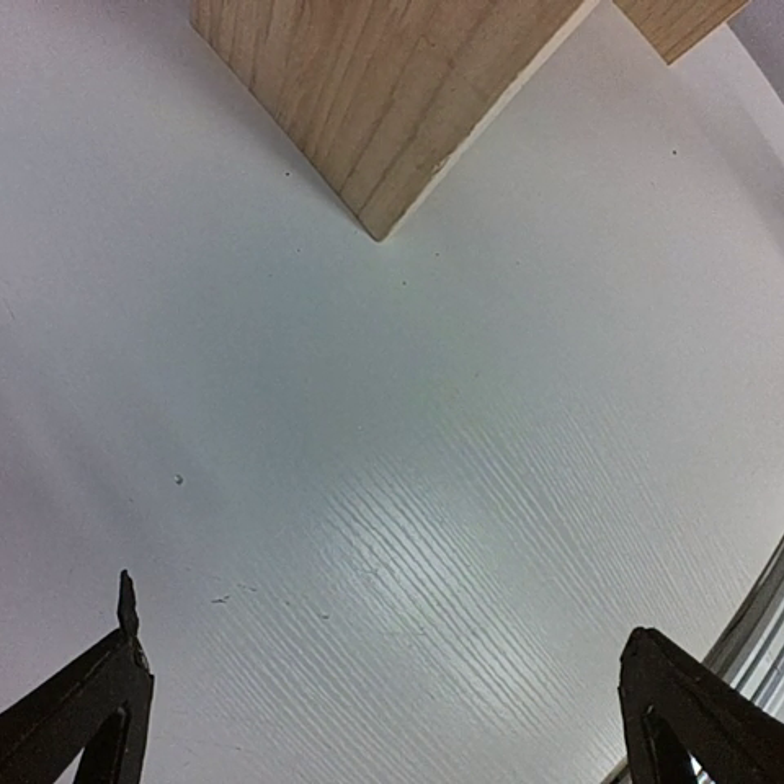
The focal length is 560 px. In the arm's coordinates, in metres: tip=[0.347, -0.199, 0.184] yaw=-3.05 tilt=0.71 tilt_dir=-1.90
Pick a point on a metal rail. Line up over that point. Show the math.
Metal rail: pixel (766, 644)
Where the gripper would land: (270, 558)
Error right in the image: about 0.383 m
Error up in the image: about -0.108 m
Image right, in the arm's axes = (cos(yaw), sin(yaw)) = (cos(-3.05), sin(-3.05)) = (-0.996, -0.091)
Image up, in the arm's axes = (-sin(yaw), cos(yaw)) = (0.091, -0.996)
Move = error right * image right + error up * image up = 0.383 * (-0.996, -0.091) + (-0.108) * (0.091, -0.996) = (-0.391, 0.073) m
Goal = tip + move = (0.347, -0.199) + (-0.391, 0.073) = (-0.044, -0.126) m
Length of the move = sqrt((-0.391)^2 + 0.073^2) = 0.398 m
Lined up before the move (within 0.02 m)? 0.398 >= 0.02, so no
